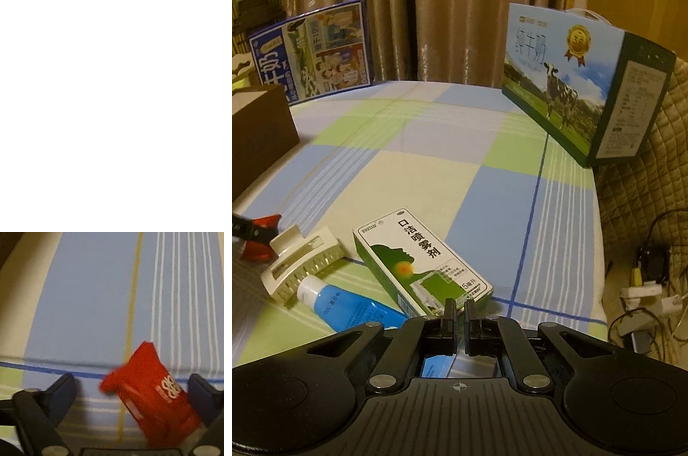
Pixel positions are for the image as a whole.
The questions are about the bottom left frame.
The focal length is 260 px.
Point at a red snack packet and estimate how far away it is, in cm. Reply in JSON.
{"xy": [152, 401], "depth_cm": 14.1}
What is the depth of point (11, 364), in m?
0.16
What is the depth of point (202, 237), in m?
0.23
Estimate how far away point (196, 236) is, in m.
0.23
